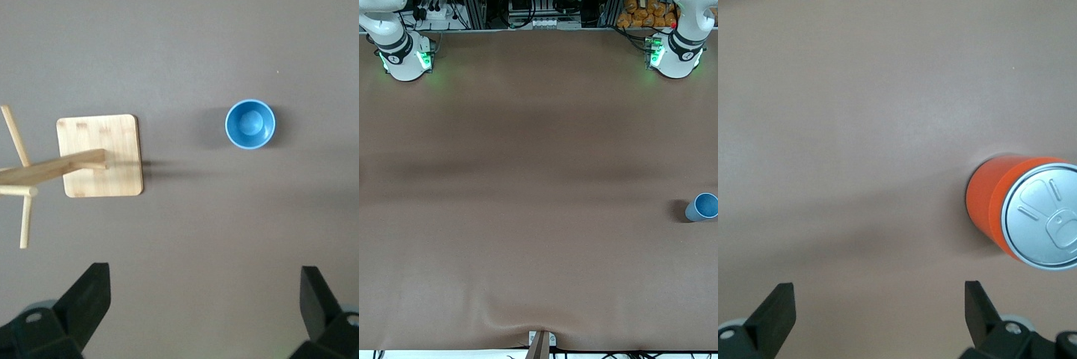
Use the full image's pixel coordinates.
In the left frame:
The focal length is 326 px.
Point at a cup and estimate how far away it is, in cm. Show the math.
Location: (250, 125)
Edges: (250, 99), (250, 149)
Span in pixels = 149 − 99 = 50 px
Physical span ≈ 8.7 cm
Distance from the camera = focal length × physical span / span in pixels = 326 × 8.7 / 50 = 56.7 cm
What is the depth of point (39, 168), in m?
0.432
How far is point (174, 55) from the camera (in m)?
0.611
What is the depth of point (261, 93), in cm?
61.0
